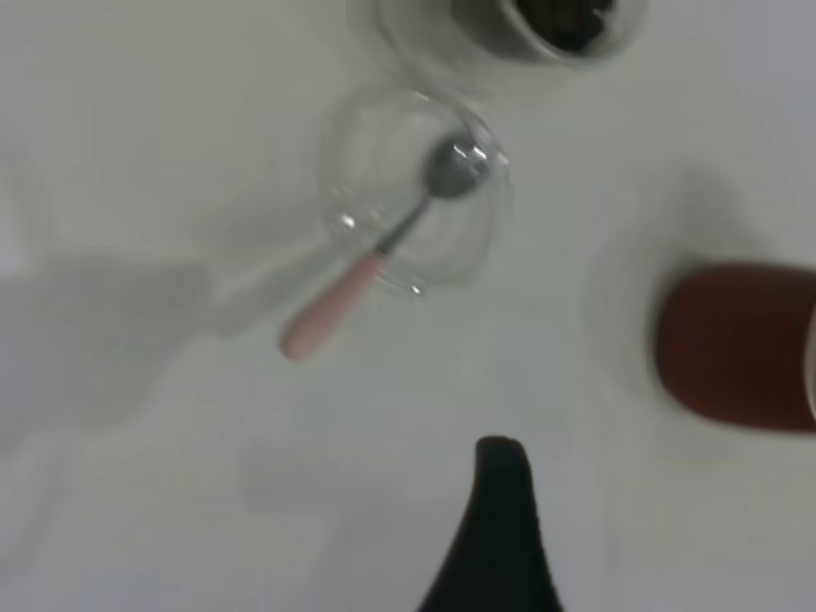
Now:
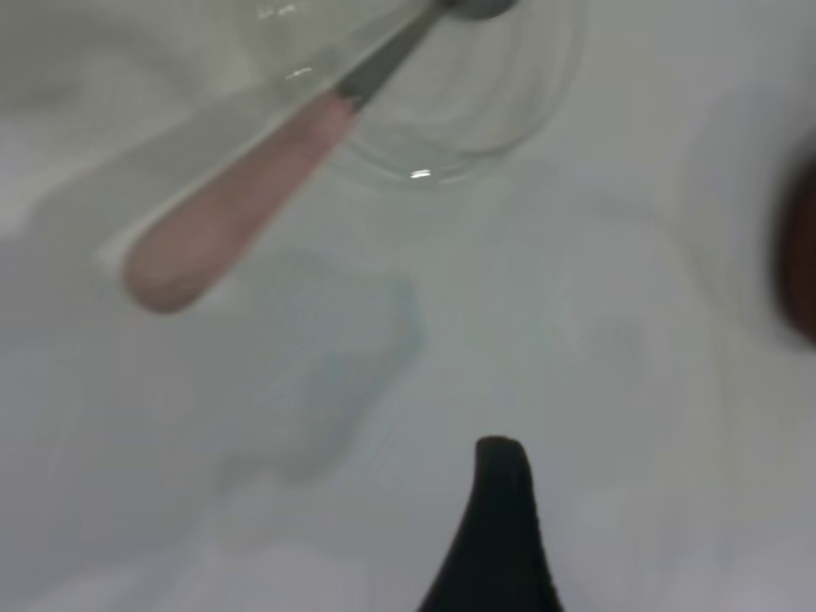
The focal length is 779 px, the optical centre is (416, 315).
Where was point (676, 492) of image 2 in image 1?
[590, 505]
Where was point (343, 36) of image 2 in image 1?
[375, 212]
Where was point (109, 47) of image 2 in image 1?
[253, 225]
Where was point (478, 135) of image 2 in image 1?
[453, 266]
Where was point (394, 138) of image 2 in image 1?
[403, 268]
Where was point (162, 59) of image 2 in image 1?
[279, 229]
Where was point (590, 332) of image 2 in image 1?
[526, 389]
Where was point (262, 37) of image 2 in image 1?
[331, 215]
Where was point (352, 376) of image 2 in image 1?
[374, 411]
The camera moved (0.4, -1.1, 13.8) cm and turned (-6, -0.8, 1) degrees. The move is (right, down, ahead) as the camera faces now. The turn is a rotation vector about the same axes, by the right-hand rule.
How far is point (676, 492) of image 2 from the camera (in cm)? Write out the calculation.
Match in image 1: (590, 505)
Lens distortion: small
With the camera's turn undone = (590, 505) rotated by (6, 0.8, -1) degrees = (600, 418)
Disparity in x = 600 - 676 = -76 px
Pixels from centre = 600 - 416 = 184 px
Depth = (focal length * move right - pixels from centre * move ahead) / disparity = (779 * 0.4 - 184 * 13.8) / (-76) = (311.6 - 2539.2) / (-76) = -2227.6 / (-76) = 29.3 cm
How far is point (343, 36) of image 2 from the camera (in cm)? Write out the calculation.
Match in image 1: (375, 212)
Lens distortion: small
With the camera's turn undone = (375, 212) rotated by (6, 0.8, -1) degrees = (383, 128)
Disparity in y = 128 - 36 = 92 px
Pixels from centre = 128 - 315 = -187 px
Depth = (focal length * move down - pixels from centre * move ahead) / disparity = (779 * (-1.1) - (-187) * 13.8) / 92 = (-856.9 - (-2580.6)) / 92 = 1723.7 / 92 = 18.7 cm
